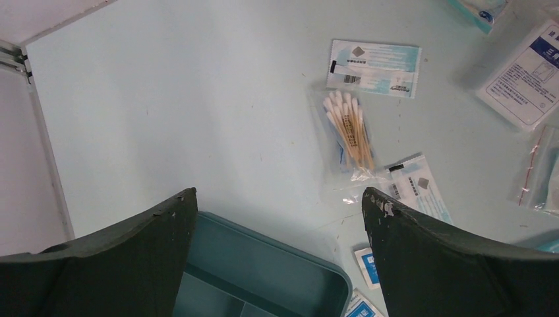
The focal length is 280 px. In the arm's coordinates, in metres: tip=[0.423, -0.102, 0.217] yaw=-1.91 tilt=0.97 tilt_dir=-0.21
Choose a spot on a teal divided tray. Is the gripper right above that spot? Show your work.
Teal divided tray: pixel (251, 277)
Going straight down, the gripper lands at: (312, 187)
Gap right in the picture ≈ -0.077 m
Gap up in the picture ≈ -0.111 m
Picture right, in the arm's axes = (cos(yaw), sin(yaw)) = (cos(-1.91), sin(-1.91)) = (-0.333, -0.943)
Picture up, in the arm's axes = (-sin(yaw), cos(yaw)) = (0.943, -0.333)
Move = gap right * picture right + gap up * picture up = -0.077 * (-0.333, -0.943) + (-0.111) * (0.943, -0.333) = (-0.079, 0.110) m
New position = tip + move = (0.423, -0.102) + (-0.079, 0.110) = (0.344, 0.008) m
Distance to move = sqrt((-0.079)^2 + 0.110^2) = 0.135 m
Lined up (within 0.02 m)? 0.135 >= 0.02, so no
